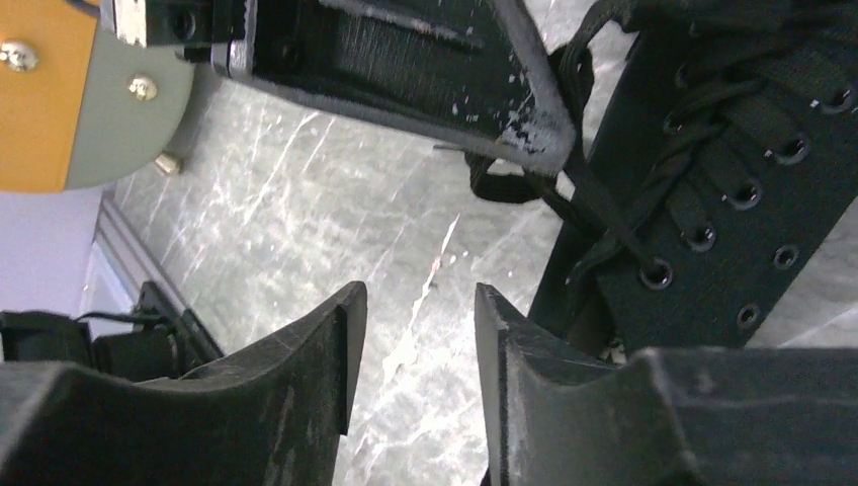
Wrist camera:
**Question:** how far r the fingers from the black shoe located at (716,179)
1. 5.7 in
2. 3.8 in
**Answer:** 2

